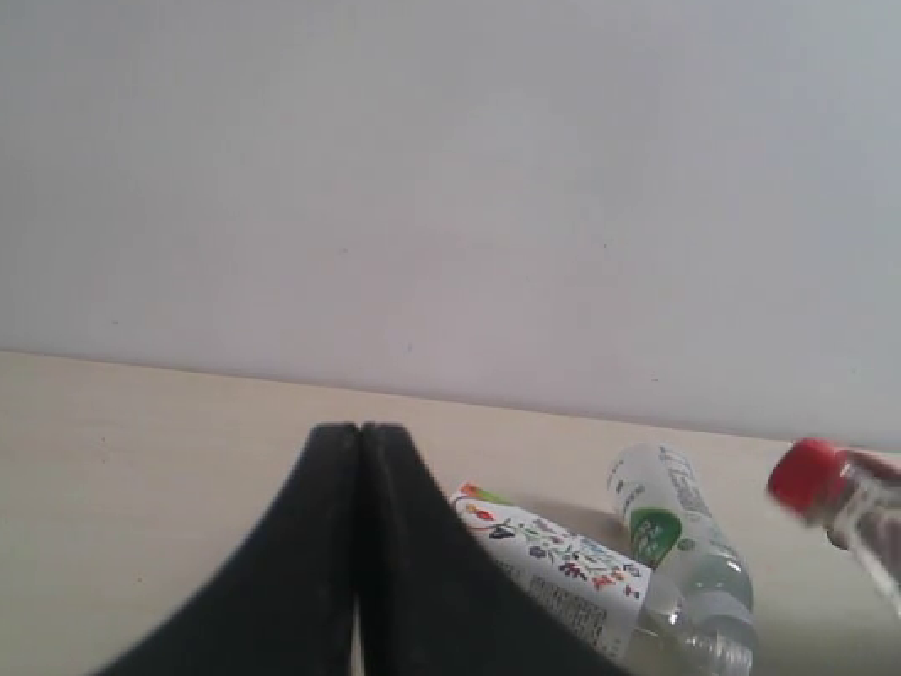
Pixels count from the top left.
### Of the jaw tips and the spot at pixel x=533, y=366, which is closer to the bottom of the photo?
the jaw tips

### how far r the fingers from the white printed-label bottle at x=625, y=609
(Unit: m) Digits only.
0.355

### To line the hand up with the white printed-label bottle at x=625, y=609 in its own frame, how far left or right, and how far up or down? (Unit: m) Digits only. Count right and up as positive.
(0.131, -0.236)

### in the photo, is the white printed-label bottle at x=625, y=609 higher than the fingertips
no

